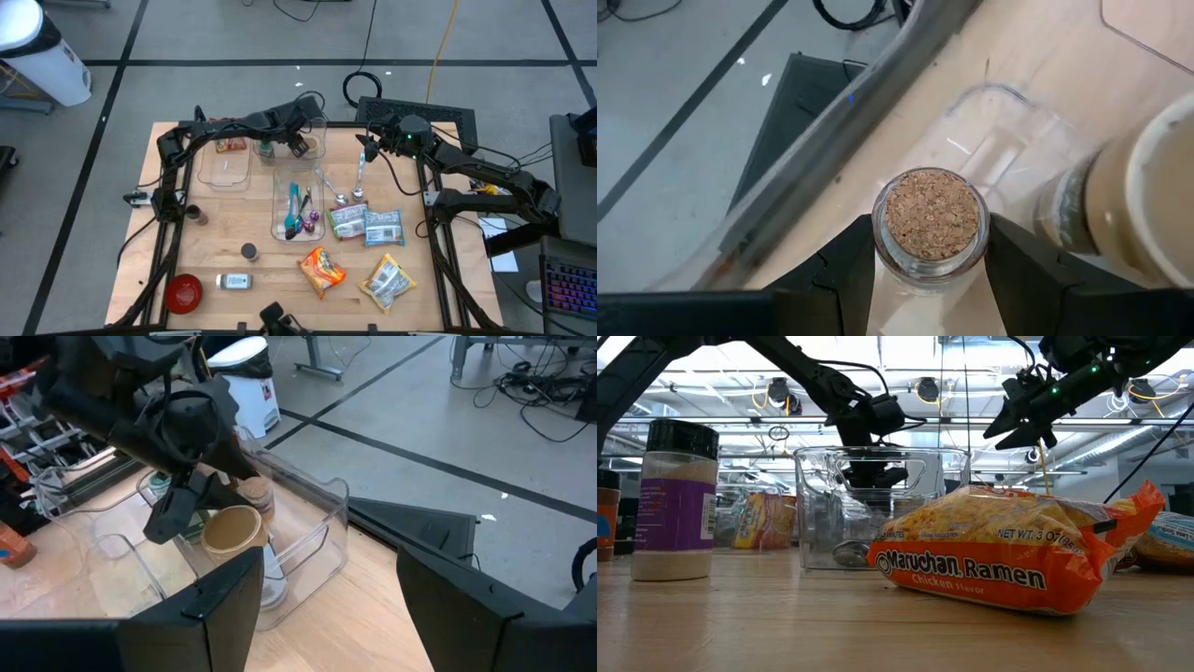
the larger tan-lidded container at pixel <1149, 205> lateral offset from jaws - 4.4 centimeters to the right.
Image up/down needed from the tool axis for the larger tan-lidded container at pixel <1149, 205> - Up.
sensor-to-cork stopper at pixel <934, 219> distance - 8.6 centimeters.
